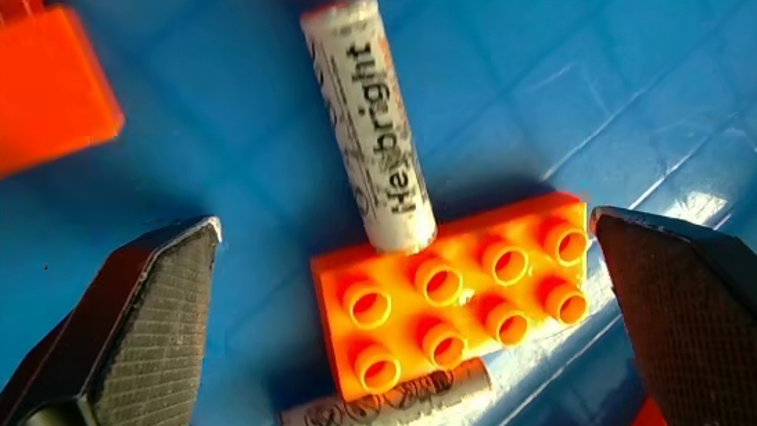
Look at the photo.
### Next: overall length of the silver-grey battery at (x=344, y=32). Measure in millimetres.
45 millimetres

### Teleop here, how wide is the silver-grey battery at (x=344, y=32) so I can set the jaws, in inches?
0.5 inches

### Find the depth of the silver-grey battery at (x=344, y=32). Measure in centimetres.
8.7 centimetres

